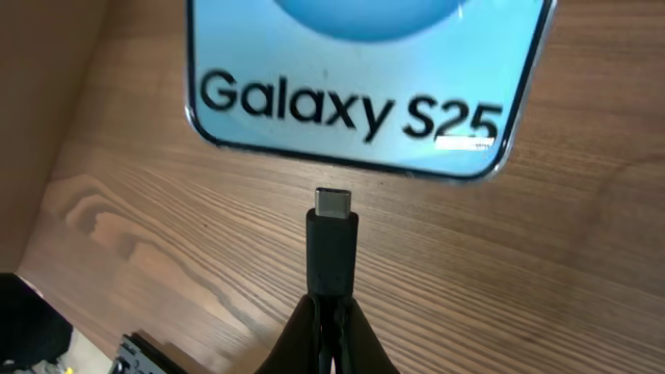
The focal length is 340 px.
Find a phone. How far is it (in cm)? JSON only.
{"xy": [377, 84], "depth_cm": 6.7}
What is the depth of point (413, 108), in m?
0.07
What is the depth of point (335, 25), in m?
0.07
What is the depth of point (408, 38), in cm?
6.3
